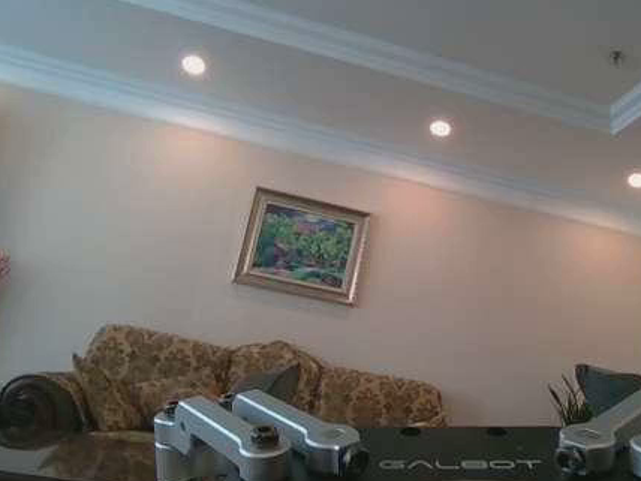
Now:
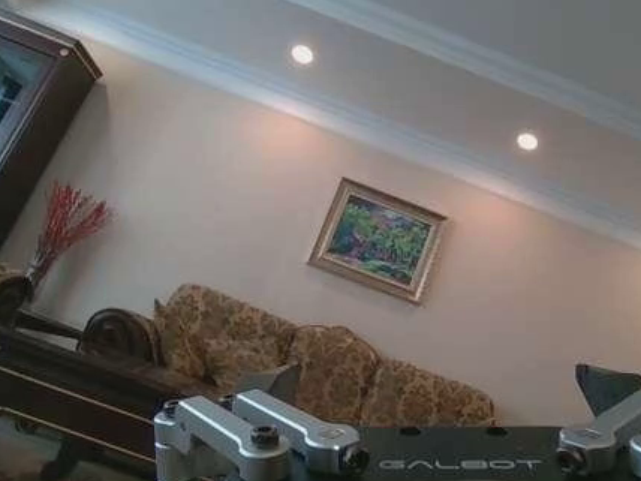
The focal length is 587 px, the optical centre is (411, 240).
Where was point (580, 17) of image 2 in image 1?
[477, 7]
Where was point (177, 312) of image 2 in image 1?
[100, 360]
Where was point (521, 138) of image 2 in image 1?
[434, 126]
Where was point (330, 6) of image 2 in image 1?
[215, 15]
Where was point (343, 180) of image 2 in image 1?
[258, 190]
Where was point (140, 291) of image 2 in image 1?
[55, 339]
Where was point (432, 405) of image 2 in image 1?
[380, 407]
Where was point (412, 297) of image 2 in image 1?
[346, 299]
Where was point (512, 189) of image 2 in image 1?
[432, 175]
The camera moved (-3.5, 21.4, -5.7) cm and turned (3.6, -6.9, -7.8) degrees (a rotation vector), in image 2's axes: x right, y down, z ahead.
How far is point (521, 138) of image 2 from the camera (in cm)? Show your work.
In image 1: (434, 126)
Lens distortion: small
Without the rotation = (434, 126) rotated by (-3.6, 6.9, 7.8) degrees = (518, 172)
Parallax in y = 172 - 138 = 34 px
Pixels from centre = 172 - 240 = -68 px
Depth = (focal length * move down - pixels from centre * move ahead) / parallax = (587 * 21.4 - (-68) * (-5.7)) / 34 = (12561.8 - 387.6) / 34 = 12174.2 / 34 = 358.1 cm
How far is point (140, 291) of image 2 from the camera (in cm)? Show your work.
In image 1: (55, 339)
Lens distortion: small
Without the rotation = (55, 339) rotated by (-3.6, 6.9, 7.8) degrees = (131, 328)
Parallax in y = 328 - 291 = 37 px
Pixels from centre = 328 - 240 = 88 px
Depth = (focal length * move down - pixels from centre * move ahead) / parallax = (587 * 21.4 - 88 * (-5.7)) / 37 = (12561.8 - (-501.6)) / 37 = 13063.4 / 37 = 353.1 cm
